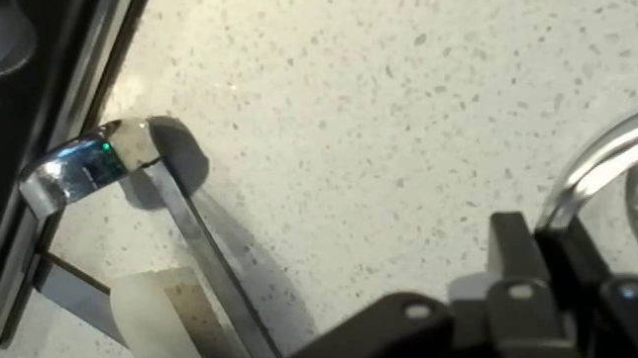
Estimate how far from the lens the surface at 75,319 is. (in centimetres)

41.4

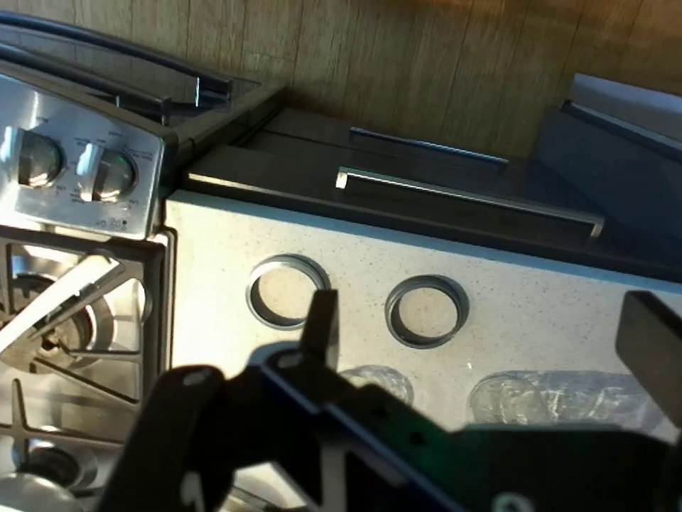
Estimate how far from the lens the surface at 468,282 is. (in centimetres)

57.1

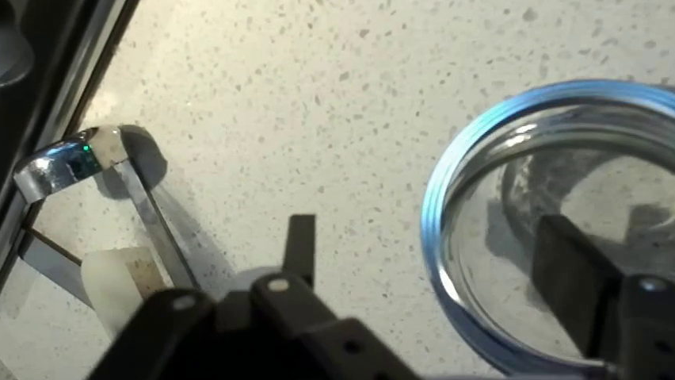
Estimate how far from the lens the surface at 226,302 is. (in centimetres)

12.4

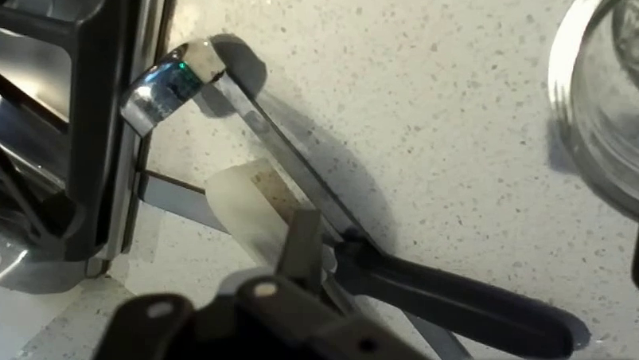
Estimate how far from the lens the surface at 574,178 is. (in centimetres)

25.2

